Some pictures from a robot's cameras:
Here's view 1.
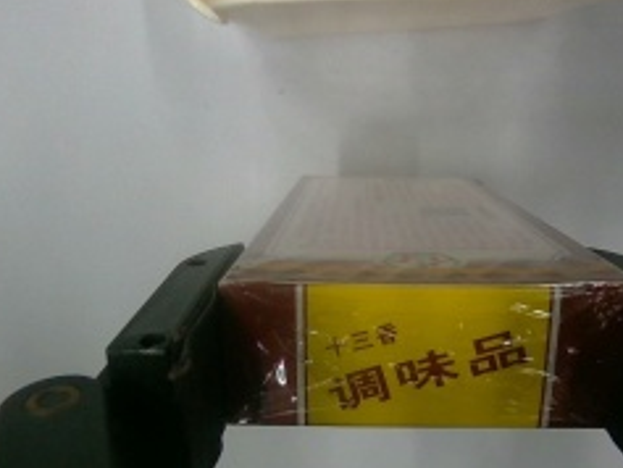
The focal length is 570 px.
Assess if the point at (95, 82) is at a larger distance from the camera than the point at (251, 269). Yes.
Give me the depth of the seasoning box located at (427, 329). The camera is 3.1 inches from the seasoning box located at (427, 329).
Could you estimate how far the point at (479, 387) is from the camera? Estimated at 3.1 inches.
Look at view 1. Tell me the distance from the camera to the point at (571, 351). About 3.1 inches from the camera.
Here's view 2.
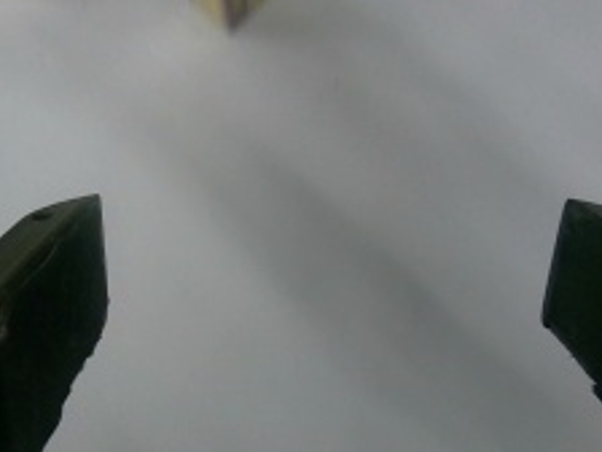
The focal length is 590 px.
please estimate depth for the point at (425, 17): Roughly 9.2 inches from the viewpoint.
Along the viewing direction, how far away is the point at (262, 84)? The point at (262, 84) sits about 9.0 inches away.
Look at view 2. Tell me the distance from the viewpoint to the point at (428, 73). I'd estimate 9.1 inches.
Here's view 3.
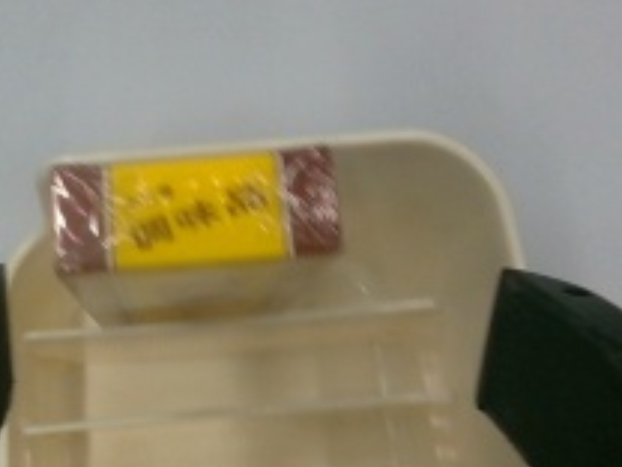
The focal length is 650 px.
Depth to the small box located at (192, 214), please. Around 5.1 inches.
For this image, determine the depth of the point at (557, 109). It's about 12.3 inches away.
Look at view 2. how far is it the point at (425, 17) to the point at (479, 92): Around 1.5 inches.
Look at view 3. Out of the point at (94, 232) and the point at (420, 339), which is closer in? The point at (94, 232) is closer to the camera.
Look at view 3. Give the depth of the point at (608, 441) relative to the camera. It's about 3.0 inches away.
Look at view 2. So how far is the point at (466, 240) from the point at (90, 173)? Approximately 5.8 inches.
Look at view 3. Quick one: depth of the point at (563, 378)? The depth is 3.3 inches.
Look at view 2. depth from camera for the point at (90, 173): The point at (90, 173) sits about 8.7 inches away.
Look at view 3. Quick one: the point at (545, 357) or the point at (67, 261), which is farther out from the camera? My answer is the point at (67, 261).
